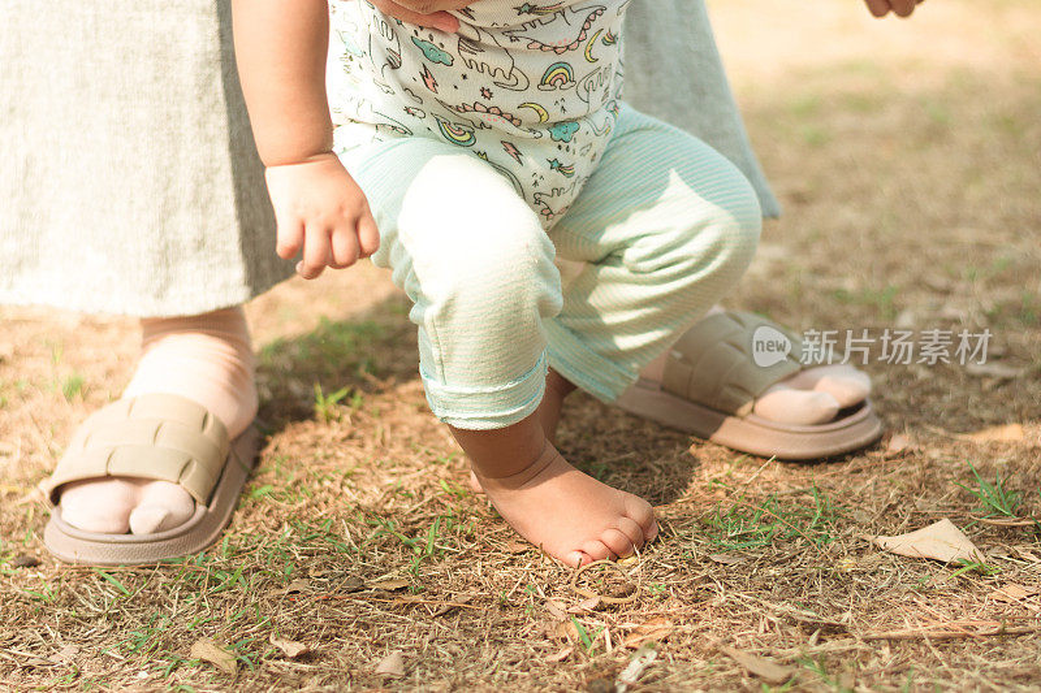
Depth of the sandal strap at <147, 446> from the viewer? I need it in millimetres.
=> About 1062 mm
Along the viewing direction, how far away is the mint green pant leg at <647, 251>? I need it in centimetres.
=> About 105.3 cm
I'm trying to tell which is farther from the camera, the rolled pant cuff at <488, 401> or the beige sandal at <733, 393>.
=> The beige sandal
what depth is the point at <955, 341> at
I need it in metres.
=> About 1.286 m
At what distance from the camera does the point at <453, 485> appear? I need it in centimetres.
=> About 109.6 cm
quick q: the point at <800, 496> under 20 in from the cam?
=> Nope
